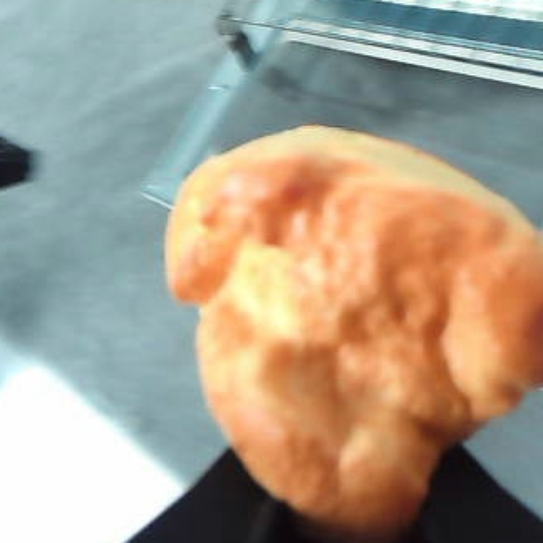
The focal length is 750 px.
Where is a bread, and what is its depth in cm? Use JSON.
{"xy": [382, 300], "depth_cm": 8.4}
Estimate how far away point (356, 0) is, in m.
0.472
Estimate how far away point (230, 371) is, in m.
0.084
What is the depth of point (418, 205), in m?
0.088
